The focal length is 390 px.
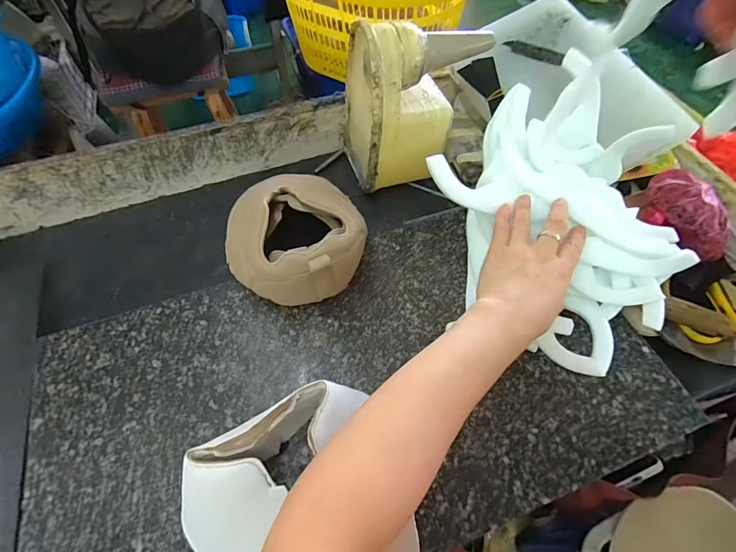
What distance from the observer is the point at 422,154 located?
1.798 ft

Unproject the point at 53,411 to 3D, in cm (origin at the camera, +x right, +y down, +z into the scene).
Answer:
(-32.9, 14.1, 40.2)

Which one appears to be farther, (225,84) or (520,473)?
(225,84)

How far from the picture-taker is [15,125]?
40.25 inches

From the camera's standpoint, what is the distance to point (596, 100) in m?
0.440

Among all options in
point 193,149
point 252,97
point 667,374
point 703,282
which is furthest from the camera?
point 252,97

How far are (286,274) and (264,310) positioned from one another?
0.105 metres

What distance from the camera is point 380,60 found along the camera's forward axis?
43.3 centimetres

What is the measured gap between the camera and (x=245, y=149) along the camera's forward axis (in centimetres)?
57.4

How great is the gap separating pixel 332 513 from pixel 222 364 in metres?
0.264

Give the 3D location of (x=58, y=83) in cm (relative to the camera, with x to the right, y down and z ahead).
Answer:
(-99.8, -62.2, 125.3)

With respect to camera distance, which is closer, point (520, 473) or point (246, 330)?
point (520, 473)

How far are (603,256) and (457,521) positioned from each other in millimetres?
296

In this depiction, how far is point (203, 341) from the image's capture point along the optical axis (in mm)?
441

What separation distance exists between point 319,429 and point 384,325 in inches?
6.55

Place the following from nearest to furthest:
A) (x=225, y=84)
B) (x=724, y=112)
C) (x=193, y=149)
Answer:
(x=724, y=112) < (x=193, y=149) < (x=225, y=84)

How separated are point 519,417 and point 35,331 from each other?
0.555 metres

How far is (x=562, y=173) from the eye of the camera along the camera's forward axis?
42.4 centimetres

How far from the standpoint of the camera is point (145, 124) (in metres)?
1.165

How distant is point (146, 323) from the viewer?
454mm

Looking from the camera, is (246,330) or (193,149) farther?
(193,149)

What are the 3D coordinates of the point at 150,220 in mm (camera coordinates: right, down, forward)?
(-313, -80, 557)

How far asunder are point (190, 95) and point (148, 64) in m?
0.130
